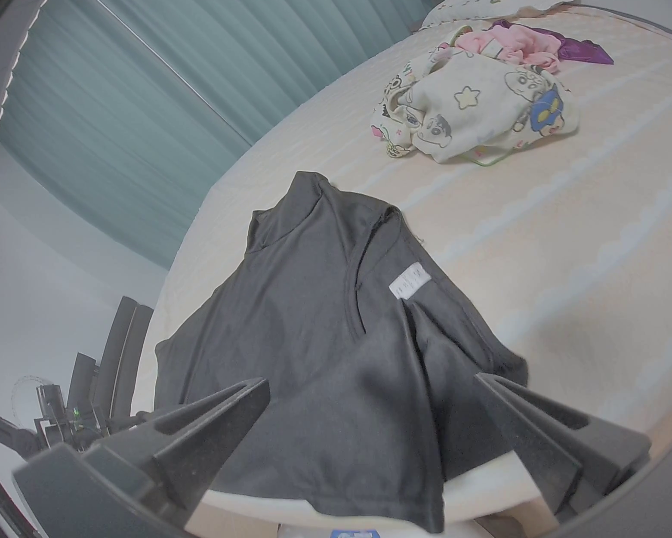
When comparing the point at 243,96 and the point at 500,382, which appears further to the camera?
the point at 243,96

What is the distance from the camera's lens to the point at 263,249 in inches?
13.40

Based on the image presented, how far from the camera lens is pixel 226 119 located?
50.33 inches

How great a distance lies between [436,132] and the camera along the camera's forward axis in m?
0.189

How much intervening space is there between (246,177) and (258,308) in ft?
2.081

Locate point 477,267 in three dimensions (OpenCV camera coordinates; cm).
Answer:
(10.4, -0.1, 14.4)

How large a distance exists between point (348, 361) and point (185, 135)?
6.217 feet

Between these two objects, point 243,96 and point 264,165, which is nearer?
point 264,165

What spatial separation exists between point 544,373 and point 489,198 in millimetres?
147

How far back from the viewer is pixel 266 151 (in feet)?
2.599

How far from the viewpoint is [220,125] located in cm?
131.1

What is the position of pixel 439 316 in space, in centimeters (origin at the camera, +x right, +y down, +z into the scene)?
(7.0, 3.3, 13.9)

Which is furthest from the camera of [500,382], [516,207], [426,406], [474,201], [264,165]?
[264,165]

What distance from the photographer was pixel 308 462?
0.134 metres

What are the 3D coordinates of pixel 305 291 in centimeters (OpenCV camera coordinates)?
(-3.2, 2.3, 23.7)

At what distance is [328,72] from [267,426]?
169.2cm

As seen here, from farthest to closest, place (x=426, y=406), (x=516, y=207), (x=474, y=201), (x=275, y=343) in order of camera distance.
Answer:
(x=275, y=343), (x=474, y=201), (x=516, y=207), (x=426, y=406)

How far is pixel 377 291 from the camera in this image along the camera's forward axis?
187 mm

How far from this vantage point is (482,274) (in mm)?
139

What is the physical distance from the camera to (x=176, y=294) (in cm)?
61.0

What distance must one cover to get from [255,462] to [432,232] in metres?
0.266

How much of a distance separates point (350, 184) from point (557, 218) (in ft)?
0.809

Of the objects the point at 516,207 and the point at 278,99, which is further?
the point at 278,99
